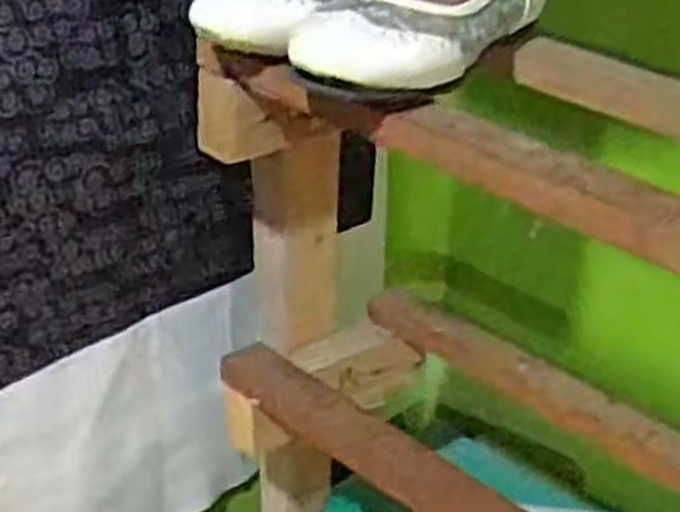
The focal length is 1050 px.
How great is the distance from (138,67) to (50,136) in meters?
0.08

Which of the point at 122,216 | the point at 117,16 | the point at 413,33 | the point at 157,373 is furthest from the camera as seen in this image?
the point at 157,373

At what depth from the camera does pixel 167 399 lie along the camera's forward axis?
880 mm

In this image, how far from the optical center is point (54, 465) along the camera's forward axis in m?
0.81

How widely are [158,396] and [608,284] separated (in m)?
0.43

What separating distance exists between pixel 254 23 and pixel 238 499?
55.7cm

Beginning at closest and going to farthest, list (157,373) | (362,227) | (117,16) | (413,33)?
(413,33) < (117,16) < (157,373) < (362,227)

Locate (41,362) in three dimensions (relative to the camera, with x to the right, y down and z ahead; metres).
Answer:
(-0.217, 0.078, 0.757)

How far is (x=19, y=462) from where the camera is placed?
78.7cm

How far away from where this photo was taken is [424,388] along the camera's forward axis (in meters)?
1.15

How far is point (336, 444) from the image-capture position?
738 mm

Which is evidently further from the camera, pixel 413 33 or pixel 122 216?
pixel 122 216

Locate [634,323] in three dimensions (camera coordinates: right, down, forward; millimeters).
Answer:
(273, 62, 987)

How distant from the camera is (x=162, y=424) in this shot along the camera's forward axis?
2.903 feet

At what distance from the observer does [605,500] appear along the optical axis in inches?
40.47

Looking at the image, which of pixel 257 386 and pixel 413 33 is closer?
pixel 413 33

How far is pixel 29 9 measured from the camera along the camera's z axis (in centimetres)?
65.7

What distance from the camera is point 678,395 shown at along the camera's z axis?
38.14 inches

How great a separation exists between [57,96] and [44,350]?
0.614 feet

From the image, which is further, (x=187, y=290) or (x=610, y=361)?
(x=610, y=361)

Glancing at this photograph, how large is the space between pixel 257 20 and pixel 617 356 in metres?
0.56

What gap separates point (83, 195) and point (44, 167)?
40 millimetres

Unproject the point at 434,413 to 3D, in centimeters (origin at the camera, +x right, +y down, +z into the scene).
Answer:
(10.3, 17.2, 114.9)
